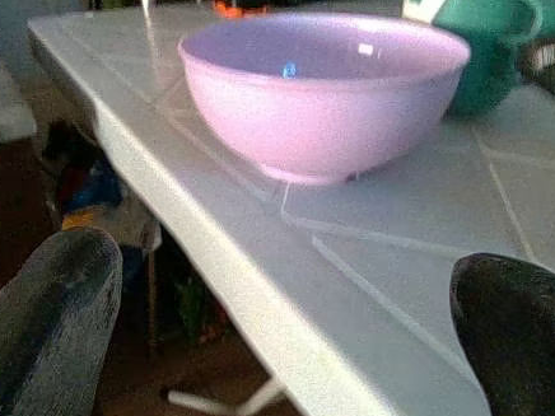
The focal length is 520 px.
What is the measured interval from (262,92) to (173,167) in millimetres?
95

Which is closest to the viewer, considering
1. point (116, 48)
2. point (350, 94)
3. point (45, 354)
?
point (45, 354)

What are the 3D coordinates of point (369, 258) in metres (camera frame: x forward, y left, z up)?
(0.215, -0.038, -0.021)

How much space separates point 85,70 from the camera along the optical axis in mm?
437

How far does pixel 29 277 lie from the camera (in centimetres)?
7.3

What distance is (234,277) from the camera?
226 millimetres

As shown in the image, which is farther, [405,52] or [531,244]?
[405,52]

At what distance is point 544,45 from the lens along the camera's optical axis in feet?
0.79

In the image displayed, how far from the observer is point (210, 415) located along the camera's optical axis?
927mm

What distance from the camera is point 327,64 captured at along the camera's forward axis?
32.2cm

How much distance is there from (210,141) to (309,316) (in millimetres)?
160

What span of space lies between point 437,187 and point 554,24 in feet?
0.36

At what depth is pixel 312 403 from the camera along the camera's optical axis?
0.610 feet

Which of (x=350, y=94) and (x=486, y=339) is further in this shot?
(x=350, y=94)

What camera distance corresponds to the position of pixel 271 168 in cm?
27.2

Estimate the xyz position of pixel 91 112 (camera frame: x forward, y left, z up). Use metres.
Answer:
(0.399, 0.146, 0.075)

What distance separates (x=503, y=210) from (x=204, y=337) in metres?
0.84

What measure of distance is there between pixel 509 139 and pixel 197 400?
2.504ft

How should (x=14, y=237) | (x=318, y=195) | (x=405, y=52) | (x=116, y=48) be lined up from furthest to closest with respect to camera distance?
(x=116, y=48) > (x=14, y=237) > (x=405, y=52) > (x=318, y=195)

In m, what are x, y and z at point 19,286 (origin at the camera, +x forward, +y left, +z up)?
(0.071, 0.037, -0.011)

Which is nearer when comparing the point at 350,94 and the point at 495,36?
the point at 350,94

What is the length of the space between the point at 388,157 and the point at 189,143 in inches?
4.90

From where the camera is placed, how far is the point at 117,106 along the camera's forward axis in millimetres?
366
